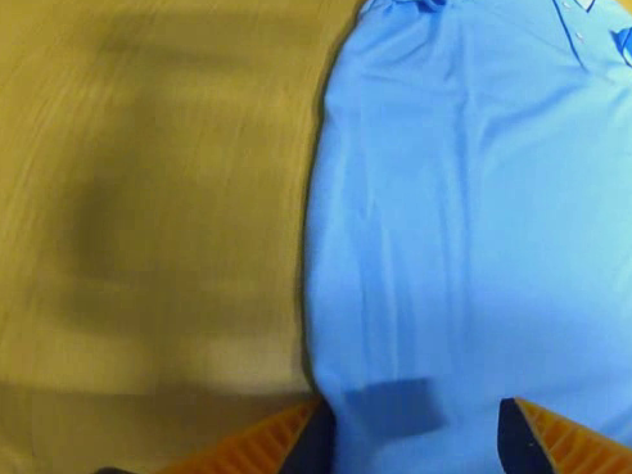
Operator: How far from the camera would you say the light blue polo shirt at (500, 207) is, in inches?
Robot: approx. 7.7 inches
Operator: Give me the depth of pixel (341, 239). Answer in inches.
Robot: approx. 6.7 inches
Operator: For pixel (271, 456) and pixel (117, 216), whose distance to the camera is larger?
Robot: pixel (117, 216)
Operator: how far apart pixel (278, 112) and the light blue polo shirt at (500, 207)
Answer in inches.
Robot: approx. 4.9 inches
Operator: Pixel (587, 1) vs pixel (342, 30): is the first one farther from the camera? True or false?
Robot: true
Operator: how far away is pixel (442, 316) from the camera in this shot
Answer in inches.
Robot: approx. 6.8 inches
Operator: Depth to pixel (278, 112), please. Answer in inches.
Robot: approx. 7.1 inches
